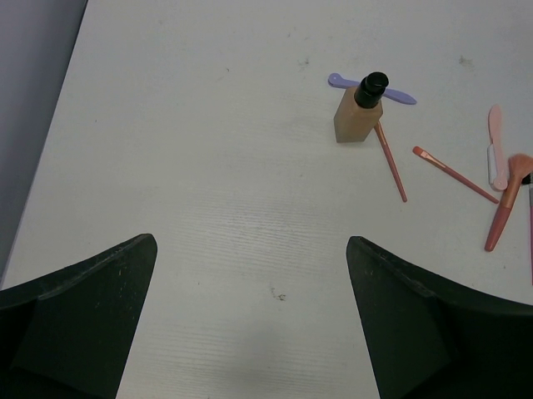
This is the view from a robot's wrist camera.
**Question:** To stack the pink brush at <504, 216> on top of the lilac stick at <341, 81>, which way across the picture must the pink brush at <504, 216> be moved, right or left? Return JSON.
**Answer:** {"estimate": "left"}

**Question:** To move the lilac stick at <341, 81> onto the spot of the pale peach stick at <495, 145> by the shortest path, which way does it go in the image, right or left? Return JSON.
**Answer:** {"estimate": "right"}

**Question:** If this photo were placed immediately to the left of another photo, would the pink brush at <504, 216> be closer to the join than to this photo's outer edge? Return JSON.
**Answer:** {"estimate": "yes"}

